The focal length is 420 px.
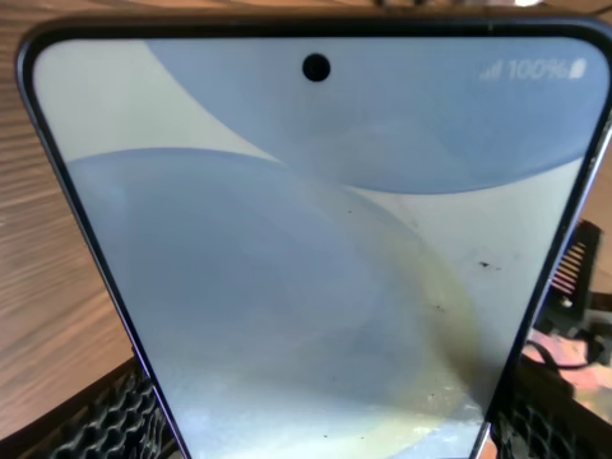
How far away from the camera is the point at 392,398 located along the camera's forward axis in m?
0.086

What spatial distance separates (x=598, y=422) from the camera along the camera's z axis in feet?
0.197

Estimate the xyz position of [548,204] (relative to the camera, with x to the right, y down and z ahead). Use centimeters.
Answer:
(3.6, -0.4, 5.8)

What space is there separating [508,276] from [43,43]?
0.242ft

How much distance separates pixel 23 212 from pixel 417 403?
137mm

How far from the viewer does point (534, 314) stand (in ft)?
0.234

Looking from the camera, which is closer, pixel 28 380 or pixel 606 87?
pixel 606 87

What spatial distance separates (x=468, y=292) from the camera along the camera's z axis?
6.9cm

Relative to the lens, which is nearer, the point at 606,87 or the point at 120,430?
the point at 606,87

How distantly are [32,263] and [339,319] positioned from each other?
0.442ft

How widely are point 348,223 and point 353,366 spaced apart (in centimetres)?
3.3

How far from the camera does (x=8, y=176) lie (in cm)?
13.2

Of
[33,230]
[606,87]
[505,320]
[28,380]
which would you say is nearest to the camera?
[606,87]

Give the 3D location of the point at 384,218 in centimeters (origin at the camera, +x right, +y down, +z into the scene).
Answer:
(1.2, -0.2, 6.2)

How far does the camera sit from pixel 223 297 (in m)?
0.073

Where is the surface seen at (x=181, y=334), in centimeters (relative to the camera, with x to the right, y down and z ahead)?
(-2.3, 2.0, 7.8)

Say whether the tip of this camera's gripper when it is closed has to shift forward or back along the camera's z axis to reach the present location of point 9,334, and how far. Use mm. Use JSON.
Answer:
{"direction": "forward", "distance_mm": 73}

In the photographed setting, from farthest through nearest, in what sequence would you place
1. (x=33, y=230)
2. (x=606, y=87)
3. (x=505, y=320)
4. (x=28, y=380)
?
(x=28, y=380) > (x=33, y=230) > (x=505, y=320) > (x=606, y=87)

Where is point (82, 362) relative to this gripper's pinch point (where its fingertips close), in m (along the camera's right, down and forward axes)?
(-0.118, 0.034, 0.121)

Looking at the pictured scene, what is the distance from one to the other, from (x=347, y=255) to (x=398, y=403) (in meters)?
0.041

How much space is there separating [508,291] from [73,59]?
0.072m

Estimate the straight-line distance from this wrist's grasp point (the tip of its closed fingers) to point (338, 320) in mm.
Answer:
27

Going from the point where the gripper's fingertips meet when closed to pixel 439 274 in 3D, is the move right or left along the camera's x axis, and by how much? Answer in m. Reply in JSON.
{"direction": "right", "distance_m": 0.016}

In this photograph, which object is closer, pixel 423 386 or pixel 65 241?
pixel 423 386

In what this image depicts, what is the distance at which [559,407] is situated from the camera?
0.216ft

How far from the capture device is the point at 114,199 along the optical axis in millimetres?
64

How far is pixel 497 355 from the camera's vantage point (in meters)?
0.076
